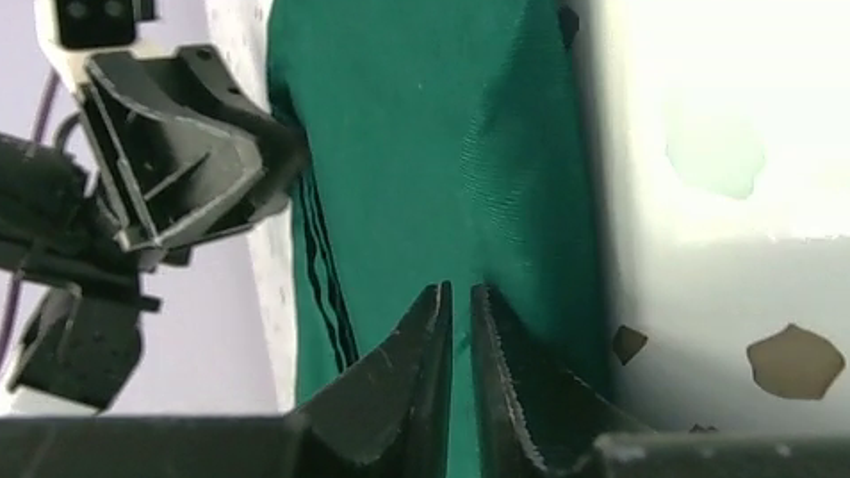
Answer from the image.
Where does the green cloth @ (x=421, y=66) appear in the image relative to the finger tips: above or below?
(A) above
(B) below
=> A
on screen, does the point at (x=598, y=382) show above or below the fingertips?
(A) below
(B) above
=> A
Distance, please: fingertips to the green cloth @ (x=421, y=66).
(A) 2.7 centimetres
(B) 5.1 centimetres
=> B
